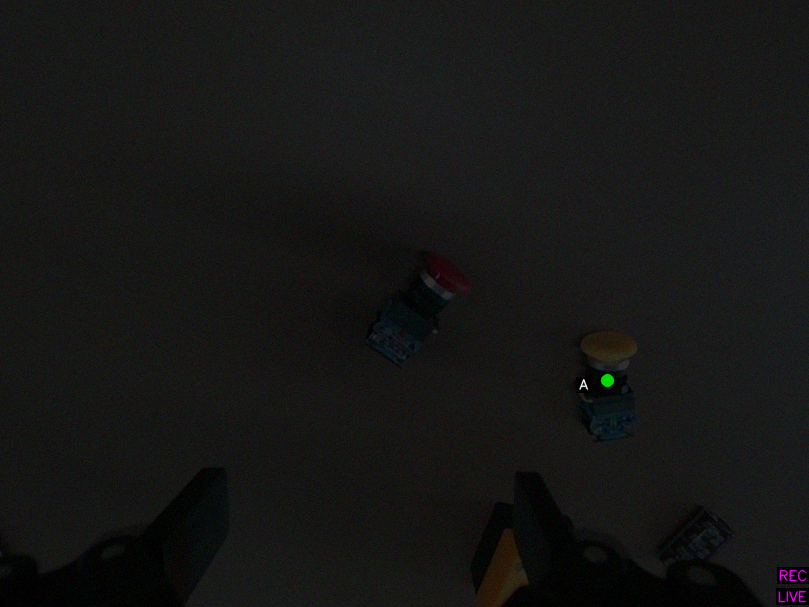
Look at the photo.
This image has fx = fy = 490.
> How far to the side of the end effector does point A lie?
16.2 cm to the right
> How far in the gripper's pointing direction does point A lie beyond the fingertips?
19.7 cm
